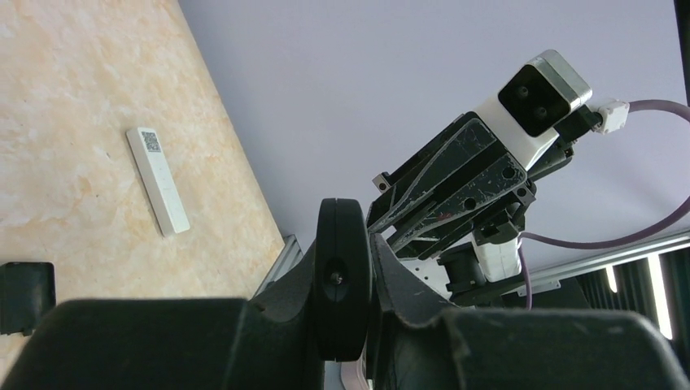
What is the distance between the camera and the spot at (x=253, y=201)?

I'd estimate 76.5 centimeters.

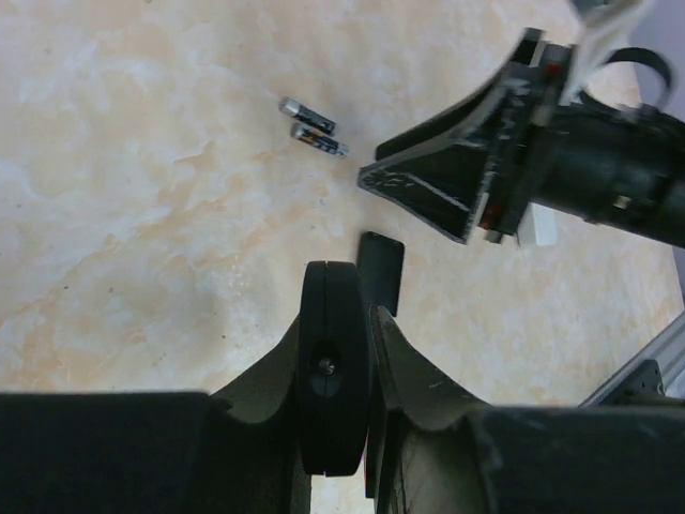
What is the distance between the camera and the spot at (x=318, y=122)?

I'd estimate 31.3 centimeters.

